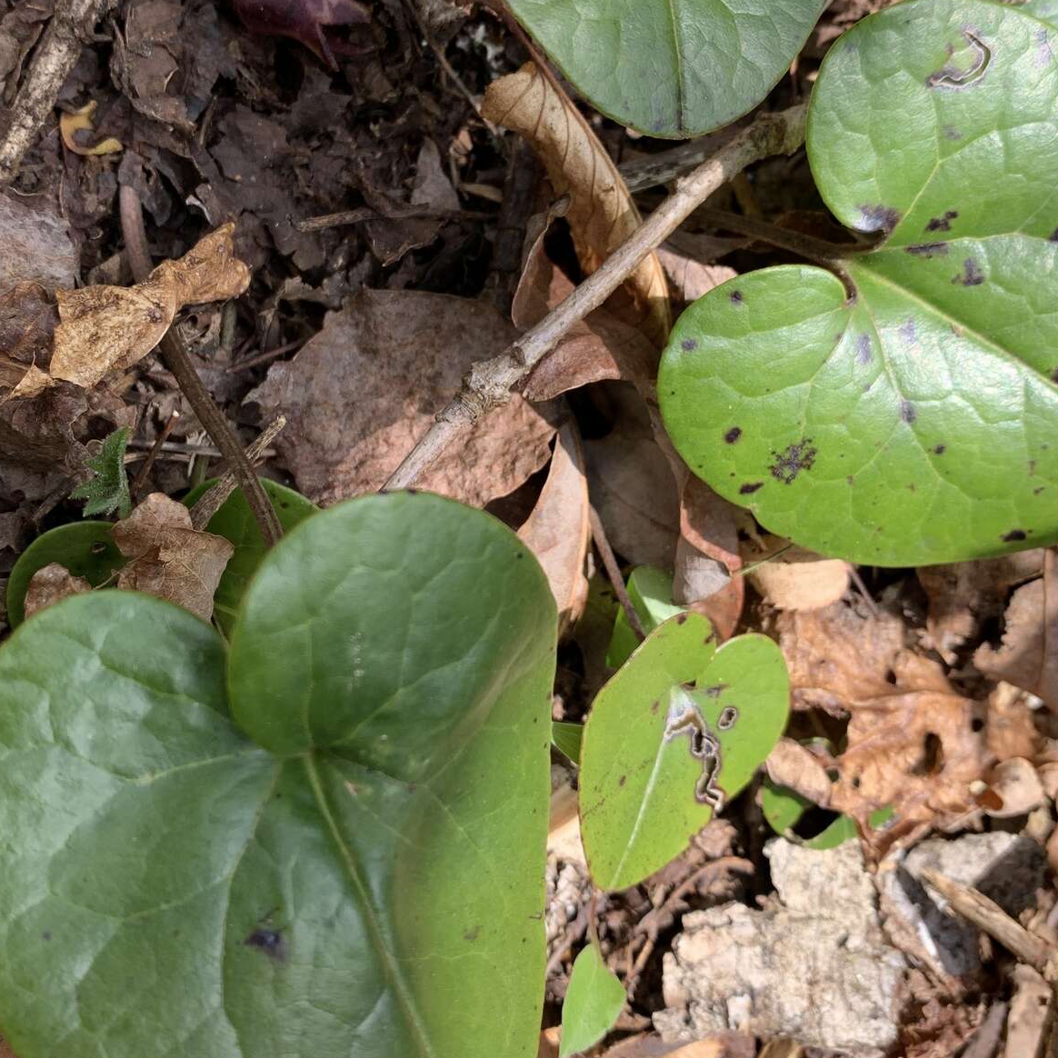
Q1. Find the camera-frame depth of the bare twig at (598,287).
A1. Close to 19.6cm.

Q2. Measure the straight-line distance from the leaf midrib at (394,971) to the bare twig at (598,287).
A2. roughly 9.0cm

